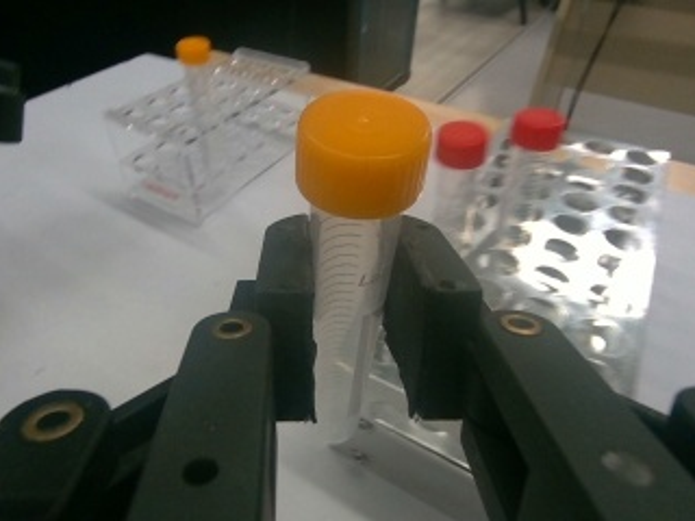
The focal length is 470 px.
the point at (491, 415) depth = 0.07 meters
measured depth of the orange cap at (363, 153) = 0.06 meters
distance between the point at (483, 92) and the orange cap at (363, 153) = 2.45 meters
